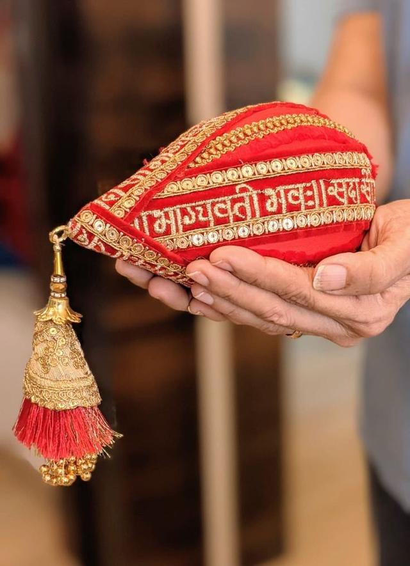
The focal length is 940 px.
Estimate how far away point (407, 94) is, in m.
0.746
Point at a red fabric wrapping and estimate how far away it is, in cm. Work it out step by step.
Pixel: (238, 194)
Endpoints: (69, 227), (374, 166)
Size in pixels = √((374 − 69)² + (227 − 166)²) = 311 px
Real size ≈ 17.8 cm
Distance = focal length × real size / size in pixels = 940 × 17.8 / 311 = 53.8 cm
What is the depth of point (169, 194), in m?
0.529
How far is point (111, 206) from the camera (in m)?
0.521
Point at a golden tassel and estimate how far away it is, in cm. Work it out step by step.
Pixel: (61, 391)
Endpoints: (52, 231), (67, 485)
Size in pixels = √((67 − 52)² + (485 − 231)²) = 254 px
Real size ≈ 14.6 cm
Distance = focal length × real size / size in pixels = 940 × 14.6 / 254 = 54.0 cm
